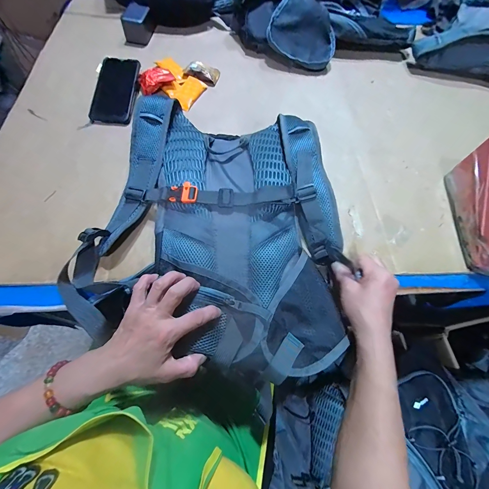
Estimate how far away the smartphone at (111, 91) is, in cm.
51.8
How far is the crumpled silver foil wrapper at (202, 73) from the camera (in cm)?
58.5
